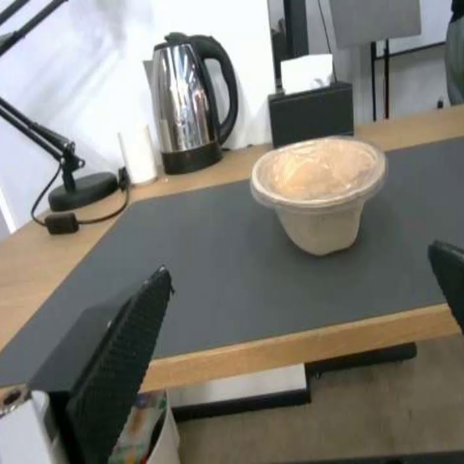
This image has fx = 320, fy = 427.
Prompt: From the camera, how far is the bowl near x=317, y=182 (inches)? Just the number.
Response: 16.2

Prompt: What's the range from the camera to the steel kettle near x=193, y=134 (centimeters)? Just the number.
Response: 71.7

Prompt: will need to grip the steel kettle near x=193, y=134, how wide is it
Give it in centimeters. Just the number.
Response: 19.5

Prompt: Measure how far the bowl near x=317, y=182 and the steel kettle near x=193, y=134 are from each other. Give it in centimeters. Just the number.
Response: 40.6

